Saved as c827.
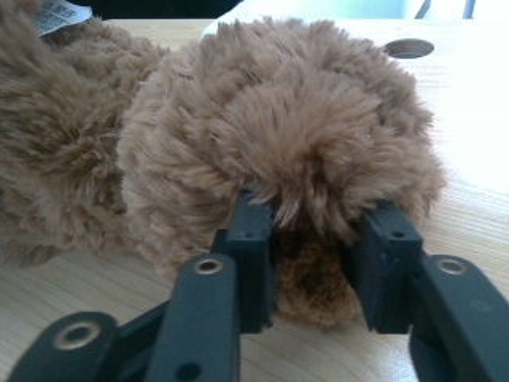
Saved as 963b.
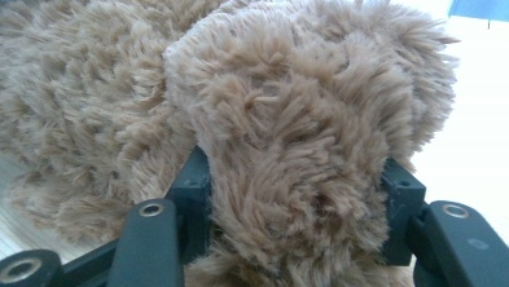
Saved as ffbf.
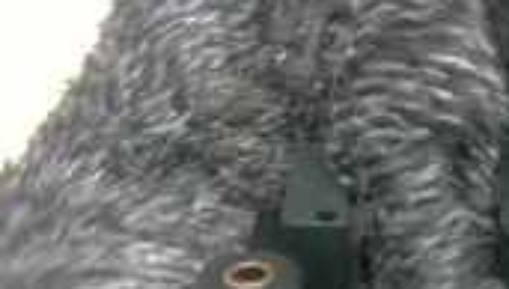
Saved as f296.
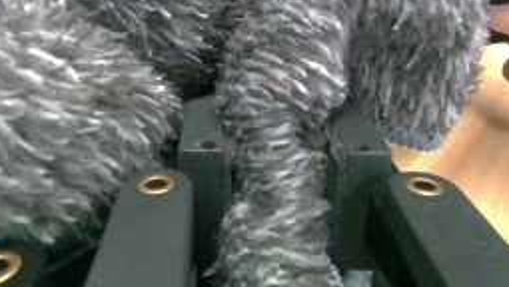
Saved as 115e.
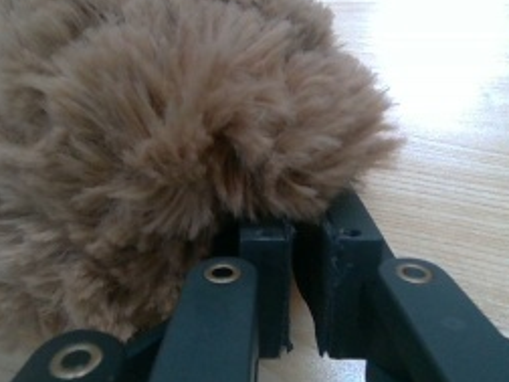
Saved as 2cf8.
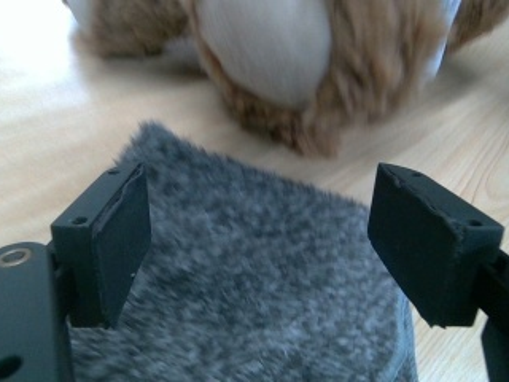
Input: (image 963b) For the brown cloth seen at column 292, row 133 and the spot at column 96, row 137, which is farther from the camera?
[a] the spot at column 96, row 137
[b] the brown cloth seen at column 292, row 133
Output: a
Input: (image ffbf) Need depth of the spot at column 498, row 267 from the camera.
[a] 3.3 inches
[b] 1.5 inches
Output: a
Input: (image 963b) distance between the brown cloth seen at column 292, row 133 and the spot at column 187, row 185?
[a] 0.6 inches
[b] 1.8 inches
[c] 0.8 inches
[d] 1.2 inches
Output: d
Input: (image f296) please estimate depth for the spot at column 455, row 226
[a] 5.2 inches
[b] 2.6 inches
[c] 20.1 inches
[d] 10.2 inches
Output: b
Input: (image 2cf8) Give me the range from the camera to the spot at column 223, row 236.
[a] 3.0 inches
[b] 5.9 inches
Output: b
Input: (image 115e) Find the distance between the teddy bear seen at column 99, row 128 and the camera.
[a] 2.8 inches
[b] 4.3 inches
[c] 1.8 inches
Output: a
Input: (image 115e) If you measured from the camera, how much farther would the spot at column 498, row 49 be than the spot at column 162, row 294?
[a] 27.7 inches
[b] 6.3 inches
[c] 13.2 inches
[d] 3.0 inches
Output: b
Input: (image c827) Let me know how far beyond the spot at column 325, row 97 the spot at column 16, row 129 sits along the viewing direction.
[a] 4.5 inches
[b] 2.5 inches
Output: b
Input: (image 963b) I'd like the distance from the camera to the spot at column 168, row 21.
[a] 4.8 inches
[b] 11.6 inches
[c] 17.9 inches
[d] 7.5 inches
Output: a
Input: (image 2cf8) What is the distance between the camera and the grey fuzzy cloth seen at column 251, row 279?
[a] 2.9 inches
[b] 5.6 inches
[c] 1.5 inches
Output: b
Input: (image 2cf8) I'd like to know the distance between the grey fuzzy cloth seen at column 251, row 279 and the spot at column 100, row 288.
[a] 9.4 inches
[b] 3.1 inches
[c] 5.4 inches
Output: b
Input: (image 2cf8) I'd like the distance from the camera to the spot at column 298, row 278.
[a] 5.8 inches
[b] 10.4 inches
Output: a
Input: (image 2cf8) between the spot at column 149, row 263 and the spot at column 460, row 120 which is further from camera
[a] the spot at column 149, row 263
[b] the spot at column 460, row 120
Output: b
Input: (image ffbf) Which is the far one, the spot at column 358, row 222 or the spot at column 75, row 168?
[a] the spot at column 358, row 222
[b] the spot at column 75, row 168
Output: b
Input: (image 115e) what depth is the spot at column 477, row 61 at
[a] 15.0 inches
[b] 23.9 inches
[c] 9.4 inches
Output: c
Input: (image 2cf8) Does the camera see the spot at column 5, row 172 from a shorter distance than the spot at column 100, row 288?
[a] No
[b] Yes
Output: a
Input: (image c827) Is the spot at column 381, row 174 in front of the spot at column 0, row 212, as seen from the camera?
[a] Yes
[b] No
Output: a
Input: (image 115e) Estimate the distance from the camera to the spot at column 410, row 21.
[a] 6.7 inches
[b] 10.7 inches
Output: b
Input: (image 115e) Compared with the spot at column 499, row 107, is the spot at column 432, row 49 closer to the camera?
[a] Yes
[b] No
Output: b
